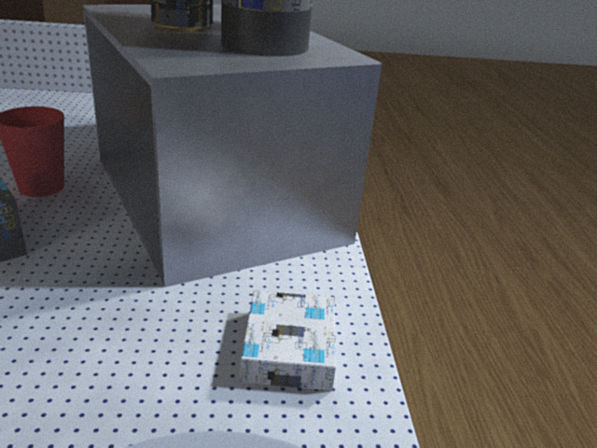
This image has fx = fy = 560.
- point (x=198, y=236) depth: 52.5 cm.
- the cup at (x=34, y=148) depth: 63.1 cm.
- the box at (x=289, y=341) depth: 44.6 cm.
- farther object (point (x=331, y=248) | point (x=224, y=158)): Point (x=331, y=248).
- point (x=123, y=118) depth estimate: 74.8 cm.
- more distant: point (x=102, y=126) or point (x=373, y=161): Point (x=373, y=161).
